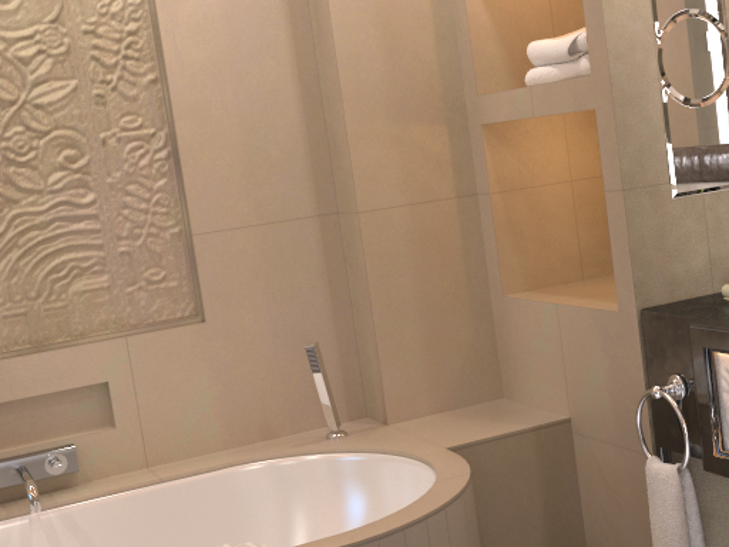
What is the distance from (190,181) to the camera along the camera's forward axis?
346 centimetres

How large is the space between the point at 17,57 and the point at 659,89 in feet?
5.32

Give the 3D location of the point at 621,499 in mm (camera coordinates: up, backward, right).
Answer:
(-568, -3130, 646)

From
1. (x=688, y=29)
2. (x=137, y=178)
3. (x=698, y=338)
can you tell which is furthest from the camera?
(x=137, y=178)

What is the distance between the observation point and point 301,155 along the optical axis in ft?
11.7

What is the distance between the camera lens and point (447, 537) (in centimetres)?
271

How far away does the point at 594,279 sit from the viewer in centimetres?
364

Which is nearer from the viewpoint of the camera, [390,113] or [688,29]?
[688,29]

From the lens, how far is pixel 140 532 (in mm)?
3254

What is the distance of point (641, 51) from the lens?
9.50ft

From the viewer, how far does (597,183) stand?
12.0 ft

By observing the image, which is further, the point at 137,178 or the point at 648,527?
the point at 137,178

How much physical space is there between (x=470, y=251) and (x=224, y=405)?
2.67ft

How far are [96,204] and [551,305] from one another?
1230 millimetres

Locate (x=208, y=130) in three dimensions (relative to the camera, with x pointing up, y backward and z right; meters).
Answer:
(0.39, -3.47, -0.42)

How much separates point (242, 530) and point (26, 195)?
1.03 metres

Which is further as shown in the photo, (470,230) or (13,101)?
(470,230)

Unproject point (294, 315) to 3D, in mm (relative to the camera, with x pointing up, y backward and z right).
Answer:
(-118, -3579, -196)

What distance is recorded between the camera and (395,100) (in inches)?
138

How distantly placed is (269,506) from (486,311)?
2.73ft

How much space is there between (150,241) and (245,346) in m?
0.39

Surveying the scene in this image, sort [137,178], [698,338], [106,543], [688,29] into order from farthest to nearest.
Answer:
1. [137,178]
2. [106,543]
3. [688,29]
4. [698,338]

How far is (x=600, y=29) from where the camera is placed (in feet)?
9.43
